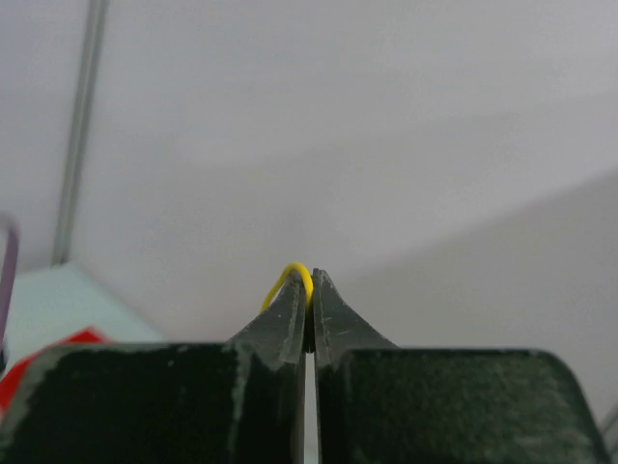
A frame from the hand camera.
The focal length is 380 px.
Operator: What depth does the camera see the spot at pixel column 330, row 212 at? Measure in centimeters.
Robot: Roughly 67.0 centimeters.
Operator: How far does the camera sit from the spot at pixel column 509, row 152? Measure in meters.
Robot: Maybe 0.527 meters.
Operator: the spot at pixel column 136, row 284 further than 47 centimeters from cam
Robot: Yes
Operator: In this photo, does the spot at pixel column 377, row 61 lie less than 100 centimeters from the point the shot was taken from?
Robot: Yes
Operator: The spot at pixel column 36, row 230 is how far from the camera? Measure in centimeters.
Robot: The spot at pixel column 36, row 230 sits about 95.2 centimeters away.
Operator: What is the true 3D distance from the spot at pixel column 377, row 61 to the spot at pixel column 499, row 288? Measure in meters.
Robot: That's roughly 0.398 meters.
